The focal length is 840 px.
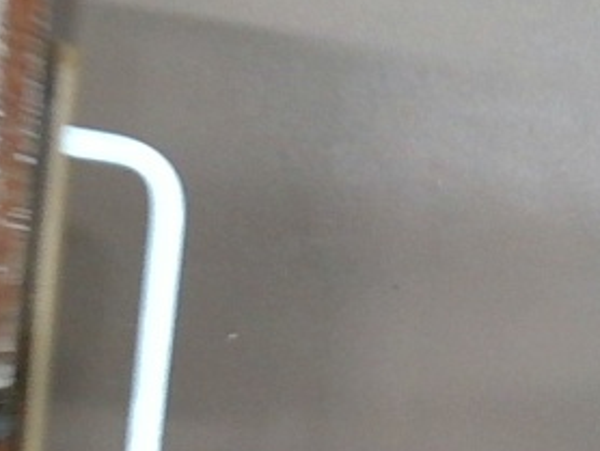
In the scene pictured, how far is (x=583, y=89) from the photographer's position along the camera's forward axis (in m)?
0.387

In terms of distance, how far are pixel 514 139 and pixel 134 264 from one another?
7.00 inches

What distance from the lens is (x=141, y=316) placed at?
0.358 m

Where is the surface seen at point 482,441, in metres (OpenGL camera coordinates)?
(0.085, -0.100, -0.377)

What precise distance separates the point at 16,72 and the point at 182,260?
0.191 m

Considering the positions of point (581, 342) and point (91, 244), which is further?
point (581, 342)

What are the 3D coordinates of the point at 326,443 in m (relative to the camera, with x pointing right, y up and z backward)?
(0.012, -0.098, -0.369)

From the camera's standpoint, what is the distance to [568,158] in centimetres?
38.5

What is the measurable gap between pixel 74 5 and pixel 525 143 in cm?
20.2

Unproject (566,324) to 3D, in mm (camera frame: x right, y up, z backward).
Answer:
(125, -46, -384)

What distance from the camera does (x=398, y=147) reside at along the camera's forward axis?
37.6 centimetres

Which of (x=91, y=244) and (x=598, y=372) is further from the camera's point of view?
(x=598, y=372)

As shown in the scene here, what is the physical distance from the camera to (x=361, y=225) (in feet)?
1.226

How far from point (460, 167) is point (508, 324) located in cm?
7.5

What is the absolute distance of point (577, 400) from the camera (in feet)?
1.257

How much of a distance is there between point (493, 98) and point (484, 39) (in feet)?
0.084

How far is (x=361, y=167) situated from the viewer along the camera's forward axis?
0.374 meters

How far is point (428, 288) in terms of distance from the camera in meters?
0.376

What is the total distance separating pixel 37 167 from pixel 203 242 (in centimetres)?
18.3

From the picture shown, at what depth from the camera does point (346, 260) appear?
372 mm
